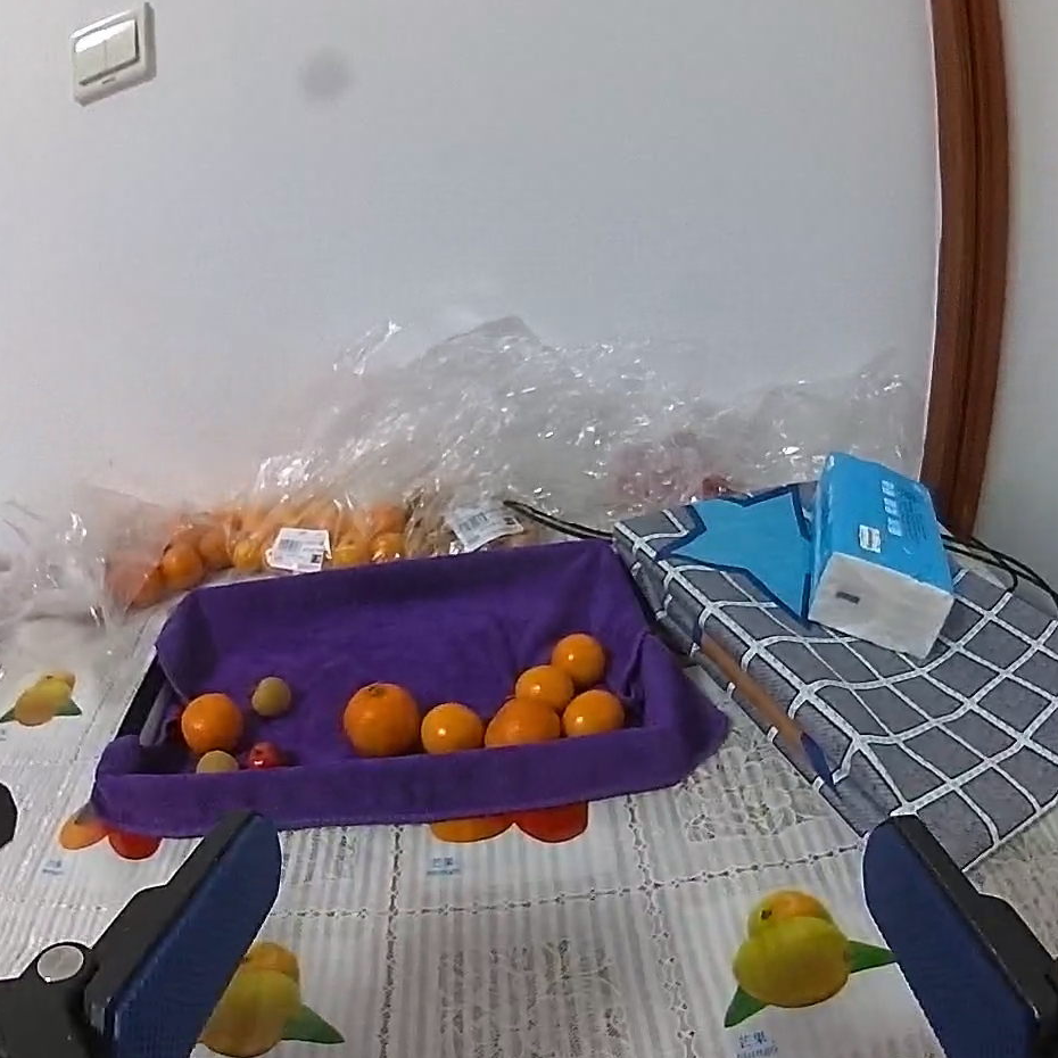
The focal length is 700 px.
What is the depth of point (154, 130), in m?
0.442
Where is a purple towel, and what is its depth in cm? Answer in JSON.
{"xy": [443, 626], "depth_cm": 49.6}
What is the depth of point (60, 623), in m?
0.524
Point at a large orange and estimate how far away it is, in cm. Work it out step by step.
Position in the image: (525, 724)
Edges: (490, 723), (559, 717)
Span in the image = √((559 − 490)² + (723 − 717)²) = 69 px
Actual span ≈ 3.7 cm
Distance = focal length × actual span ÷ span in the image = 700 × 3.7 ÷ 69 = 37.5 cm
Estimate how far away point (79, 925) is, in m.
0.284
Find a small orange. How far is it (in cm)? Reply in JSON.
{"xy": [379, 718], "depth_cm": 37.3}
